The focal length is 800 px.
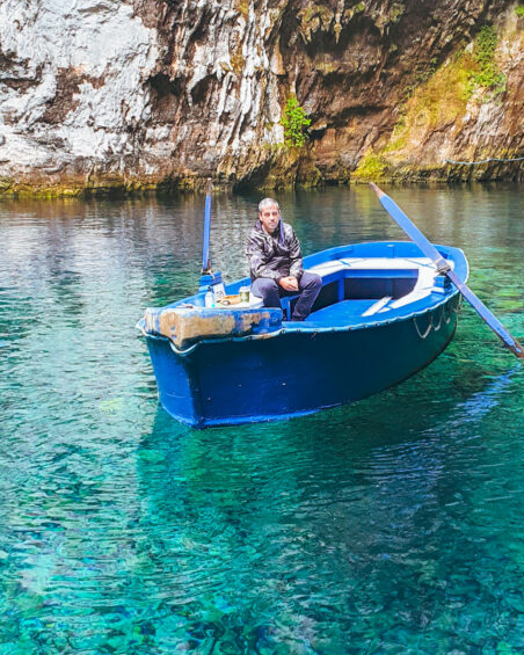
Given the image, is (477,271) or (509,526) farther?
(477,271)

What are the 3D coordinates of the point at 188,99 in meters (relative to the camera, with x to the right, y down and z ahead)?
(-2.64, -8.20, 28.18)

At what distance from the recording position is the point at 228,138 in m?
29.0

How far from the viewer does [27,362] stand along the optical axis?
855cm

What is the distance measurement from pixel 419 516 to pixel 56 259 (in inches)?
429

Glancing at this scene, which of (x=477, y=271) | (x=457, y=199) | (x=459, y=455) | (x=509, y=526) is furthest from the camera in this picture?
(x=457, y=199)

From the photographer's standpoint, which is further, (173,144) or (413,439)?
(173,144)

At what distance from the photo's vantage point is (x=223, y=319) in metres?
5.84

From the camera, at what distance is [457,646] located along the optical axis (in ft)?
12.9

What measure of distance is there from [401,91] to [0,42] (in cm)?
1659

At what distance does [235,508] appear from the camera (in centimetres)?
542

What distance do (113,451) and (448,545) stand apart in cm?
276

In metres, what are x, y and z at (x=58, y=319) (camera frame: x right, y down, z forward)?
(-2.58, -0.12, 10.27)

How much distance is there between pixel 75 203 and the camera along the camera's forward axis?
26.8m

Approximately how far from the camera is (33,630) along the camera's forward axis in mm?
4153

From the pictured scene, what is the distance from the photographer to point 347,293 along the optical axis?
962 centimetres

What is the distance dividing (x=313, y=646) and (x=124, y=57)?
2583 cm

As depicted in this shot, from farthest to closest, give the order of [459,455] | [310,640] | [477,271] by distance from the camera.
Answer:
1. [477,271]
2. [459,455]
3. [310,640]

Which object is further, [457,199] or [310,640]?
[457,199]

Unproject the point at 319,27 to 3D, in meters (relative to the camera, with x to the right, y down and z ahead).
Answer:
(2.21, -11.61, 29.98)

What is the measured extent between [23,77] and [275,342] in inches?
941

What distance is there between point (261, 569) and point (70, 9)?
25.7m

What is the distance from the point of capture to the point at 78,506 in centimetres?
546
